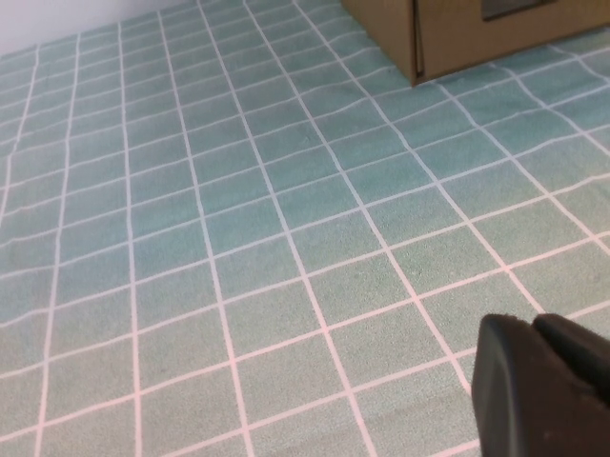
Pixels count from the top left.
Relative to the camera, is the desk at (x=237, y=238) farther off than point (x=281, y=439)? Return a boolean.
true

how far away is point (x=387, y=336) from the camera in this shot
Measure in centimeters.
roughly 27.1 centimeters

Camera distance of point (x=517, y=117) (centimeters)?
roughly 37.5 centimeters

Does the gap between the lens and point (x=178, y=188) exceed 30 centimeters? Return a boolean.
true

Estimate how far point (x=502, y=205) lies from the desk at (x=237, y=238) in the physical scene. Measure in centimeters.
roughly 15.2 centimeters

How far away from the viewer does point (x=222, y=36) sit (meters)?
roughly 0.567 meters

